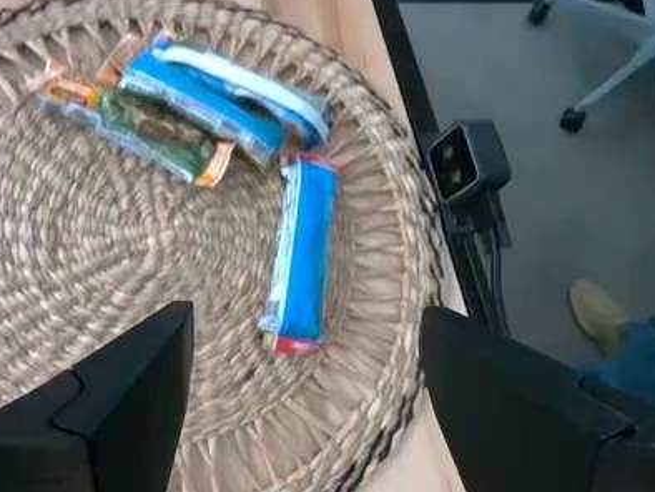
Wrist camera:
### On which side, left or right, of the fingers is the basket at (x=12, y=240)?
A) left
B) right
A

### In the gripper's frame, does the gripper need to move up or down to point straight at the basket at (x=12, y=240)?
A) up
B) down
B

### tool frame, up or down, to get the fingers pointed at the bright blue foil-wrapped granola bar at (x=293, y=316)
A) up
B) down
B

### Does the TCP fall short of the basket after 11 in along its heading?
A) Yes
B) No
B

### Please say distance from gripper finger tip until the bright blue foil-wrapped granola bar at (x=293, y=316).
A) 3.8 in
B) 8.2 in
B

